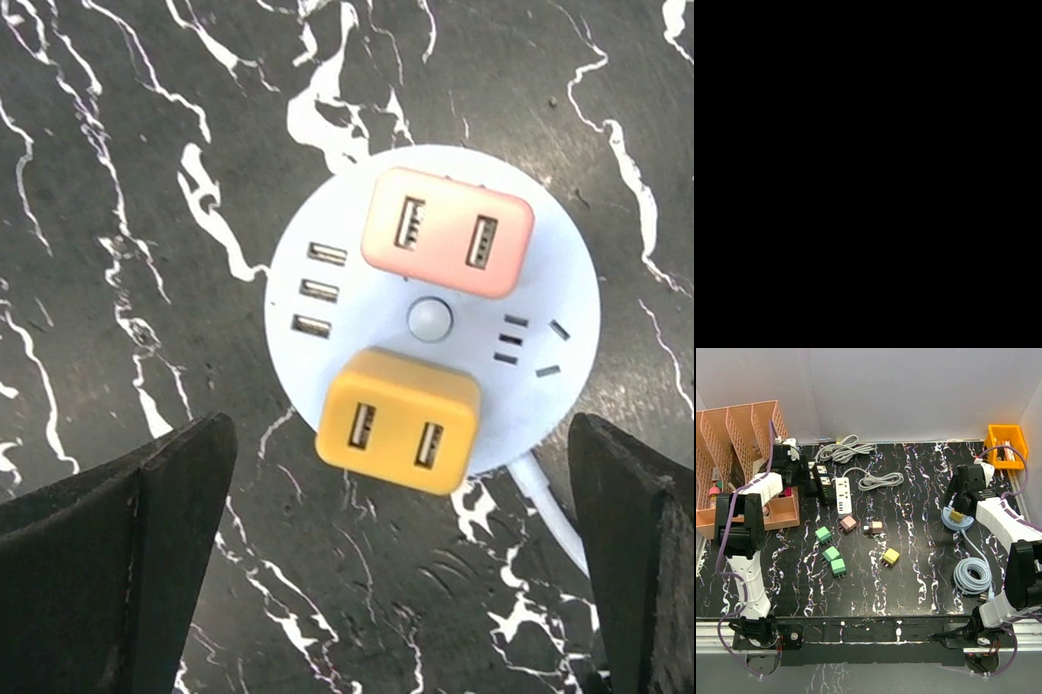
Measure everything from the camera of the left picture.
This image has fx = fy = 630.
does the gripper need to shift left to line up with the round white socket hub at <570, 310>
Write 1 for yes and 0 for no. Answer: 0
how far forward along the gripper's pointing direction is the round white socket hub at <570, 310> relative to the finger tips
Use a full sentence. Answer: Along the tool axis, the round white socket hub at <570, 310> sits beyond the tool tip by 6cm.
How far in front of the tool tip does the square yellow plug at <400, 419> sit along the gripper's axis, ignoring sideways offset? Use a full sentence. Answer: Projected onto the approach axis, the distance from the fingertips to the square yellow plug at <400, 419> comes to 1cm.
